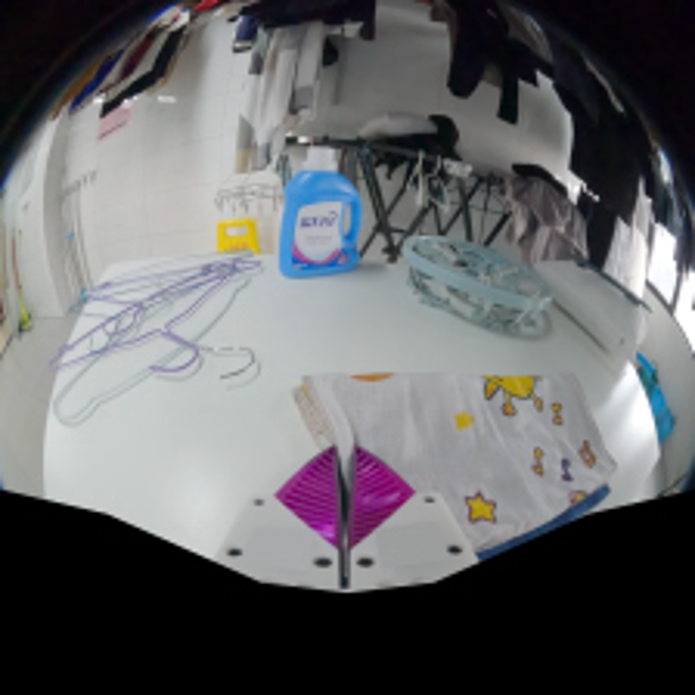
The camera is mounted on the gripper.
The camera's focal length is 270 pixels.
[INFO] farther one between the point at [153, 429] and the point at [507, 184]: point at [507, 184]
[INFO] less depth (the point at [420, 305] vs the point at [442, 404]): point at [442, 404]
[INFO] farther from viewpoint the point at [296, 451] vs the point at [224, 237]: point at [224, 237]
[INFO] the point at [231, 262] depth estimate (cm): 50
